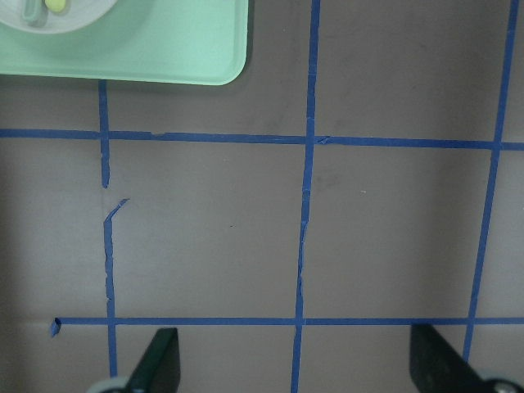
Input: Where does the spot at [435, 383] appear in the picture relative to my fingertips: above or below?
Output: below
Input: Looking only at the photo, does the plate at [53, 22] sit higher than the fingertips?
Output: yes
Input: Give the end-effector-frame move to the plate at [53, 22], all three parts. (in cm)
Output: 24.7 cm to the left; 22.3 cm up; 28.0 cm forward
